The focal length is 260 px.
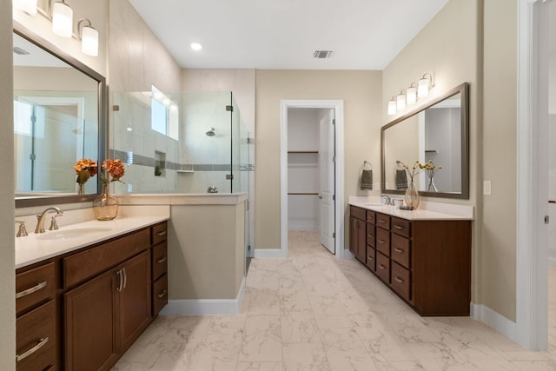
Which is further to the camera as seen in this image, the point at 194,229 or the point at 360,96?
the point at 360,96

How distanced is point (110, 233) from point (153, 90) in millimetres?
2179

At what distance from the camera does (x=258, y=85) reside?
400cm

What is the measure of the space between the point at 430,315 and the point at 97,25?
3.70 metres

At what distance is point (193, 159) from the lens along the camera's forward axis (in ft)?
10.6

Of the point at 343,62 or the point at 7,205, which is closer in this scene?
the point at 7,205

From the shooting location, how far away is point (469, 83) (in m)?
2.26

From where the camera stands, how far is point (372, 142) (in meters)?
4.04

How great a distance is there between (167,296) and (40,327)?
4.08 ft

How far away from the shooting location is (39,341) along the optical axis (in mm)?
1009

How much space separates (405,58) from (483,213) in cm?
221

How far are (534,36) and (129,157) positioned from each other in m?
3.36

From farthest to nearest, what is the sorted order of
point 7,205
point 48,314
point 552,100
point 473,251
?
1. point 552,100
2. point 473,251
3. point 48,314
4. point 7,205

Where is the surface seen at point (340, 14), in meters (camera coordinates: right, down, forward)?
(0.65, -1.78, 2.71)

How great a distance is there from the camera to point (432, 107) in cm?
277

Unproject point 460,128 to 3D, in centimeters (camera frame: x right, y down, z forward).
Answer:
(165, -52, 236)

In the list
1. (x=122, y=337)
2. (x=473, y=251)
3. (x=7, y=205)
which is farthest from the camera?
(x=473, y=251)

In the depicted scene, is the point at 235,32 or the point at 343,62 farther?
the point at 343,62

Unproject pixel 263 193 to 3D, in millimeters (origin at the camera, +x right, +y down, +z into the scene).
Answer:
(-220, 120, 4008)

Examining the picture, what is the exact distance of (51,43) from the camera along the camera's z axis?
5.61 feet

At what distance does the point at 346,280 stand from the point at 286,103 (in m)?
2.63

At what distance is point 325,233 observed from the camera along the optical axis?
15.1 ft

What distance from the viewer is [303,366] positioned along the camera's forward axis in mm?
1613
